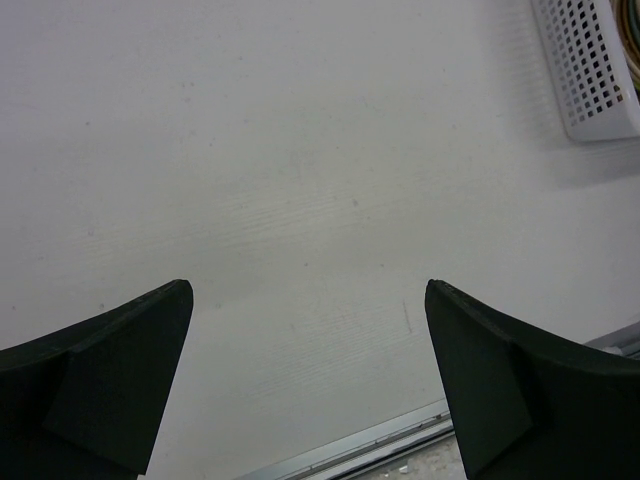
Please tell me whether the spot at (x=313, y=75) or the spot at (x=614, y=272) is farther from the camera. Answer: The spot at (x=614, y=272).
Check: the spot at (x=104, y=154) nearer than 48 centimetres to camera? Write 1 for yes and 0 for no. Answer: 1
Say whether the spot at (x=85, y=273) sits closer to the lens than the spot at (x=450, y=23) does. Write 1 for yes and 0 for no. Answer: 1
